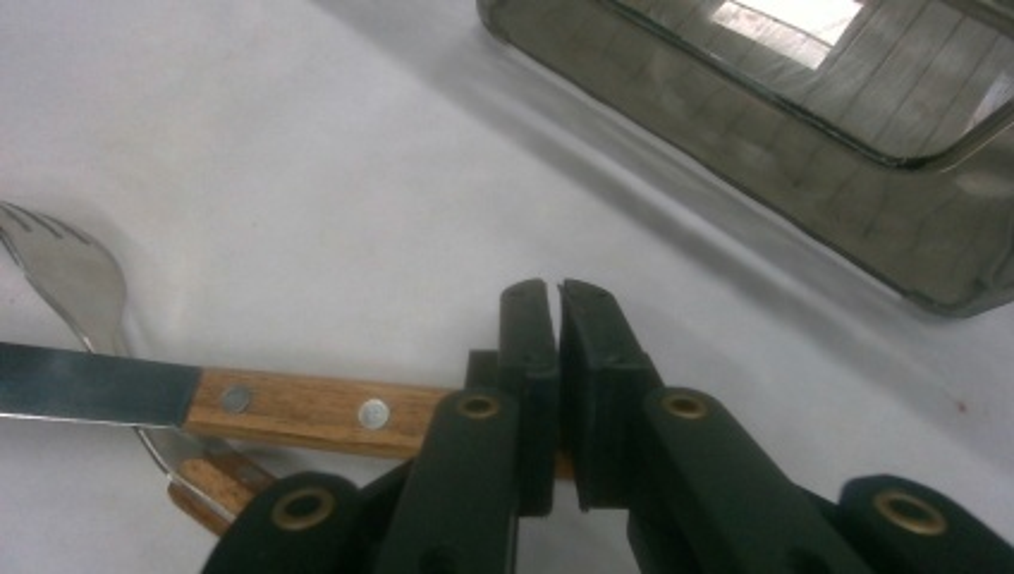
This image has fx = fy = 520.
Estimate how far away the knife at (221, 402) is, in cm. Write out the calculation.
Actual size: about 1.3 cm
Opposite edges: (218, 437), (225, 368)
Size in pixels = sqrt((225 - 218)^2 + (437 - 368)^2) = 69 px
Depth = focal length * actual size / size in pixels = 520 * 1.3 / 69 = 9.8 cm
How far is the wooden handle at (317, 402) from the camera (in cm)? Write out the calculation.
Actual size: about 1.3 cm
Opposite edges: (314, 446), (320, 379)
Size in pixels = sqrt((320 - 314)^2 + (446 - 379)^2) = 67 px
Depth = focal length * actual size / size in pixels = 520 * 1.3 / 67 = 10.1 cm
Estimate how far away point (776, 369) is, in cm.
11.7
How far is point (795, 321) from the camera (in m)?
0.120
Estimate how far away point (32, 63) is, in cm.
15.5
